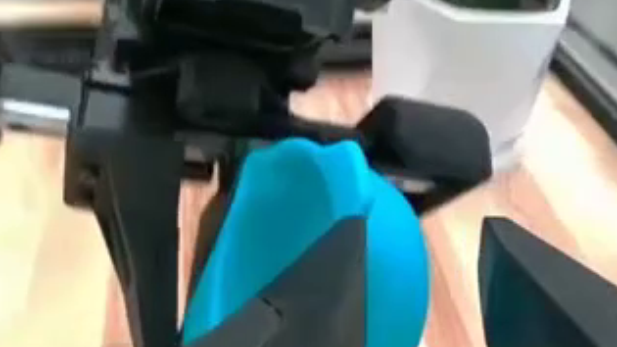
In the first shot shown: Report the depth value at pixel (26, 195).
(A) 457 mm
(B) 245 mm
A

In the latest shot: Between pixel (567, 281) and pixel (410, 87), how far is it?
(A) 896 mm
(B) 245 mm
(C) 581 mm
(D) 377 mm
D

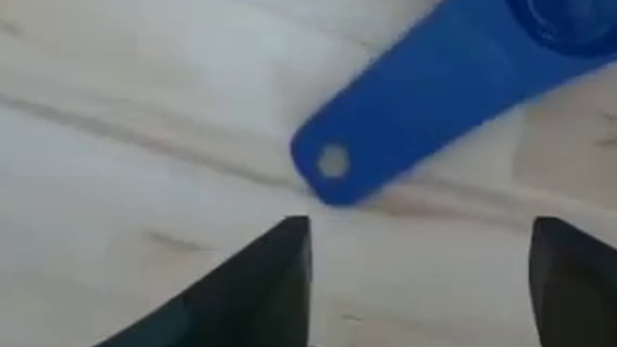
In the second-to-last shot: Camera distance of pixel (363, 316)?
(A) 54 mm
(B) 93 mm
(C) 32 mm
B

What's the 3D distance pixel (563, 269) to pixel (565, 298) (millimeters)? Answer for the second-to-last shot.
10 mm

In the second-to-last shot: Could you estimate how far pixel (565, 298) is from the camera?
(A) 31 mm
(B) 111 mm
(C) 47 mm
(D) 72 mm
D

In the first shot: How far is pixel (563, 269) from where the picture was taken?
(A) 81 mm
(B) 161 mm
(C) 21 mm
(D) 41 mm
A

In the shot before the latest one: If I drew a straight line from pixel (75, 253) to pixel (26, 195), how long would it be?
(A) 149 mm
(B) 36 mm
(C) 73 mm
C

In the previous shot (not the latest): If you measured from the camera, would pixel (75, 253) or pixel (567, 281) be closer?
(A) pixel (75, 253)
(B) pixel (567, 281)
B

